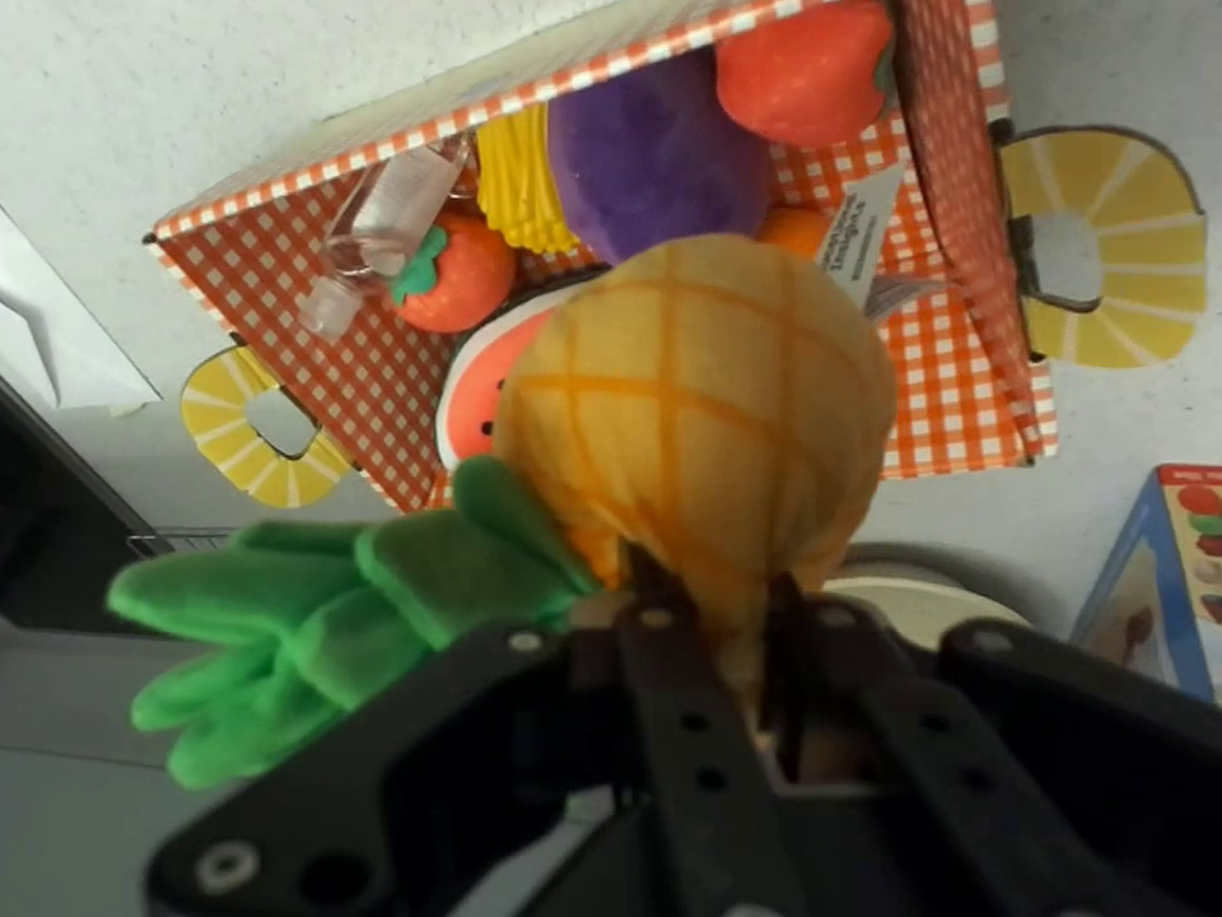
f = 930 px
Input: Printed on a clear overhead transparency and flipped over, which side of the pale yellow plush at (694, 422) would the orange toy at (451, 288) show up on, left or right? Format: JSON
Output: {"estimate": "right"}
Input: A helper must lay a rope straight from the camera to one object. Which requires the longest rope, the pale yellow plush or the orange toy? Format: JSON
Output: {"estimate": "the orange toy"}
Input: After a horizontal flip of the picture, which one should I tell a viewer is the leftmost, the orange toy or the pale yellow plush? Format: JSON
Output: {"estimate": "the pale yellow plush"}
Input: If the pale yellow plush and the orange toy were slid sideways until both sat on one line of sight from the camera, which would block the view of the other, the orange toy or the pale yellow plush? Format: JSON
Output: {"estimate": "the pale yellow plush"}
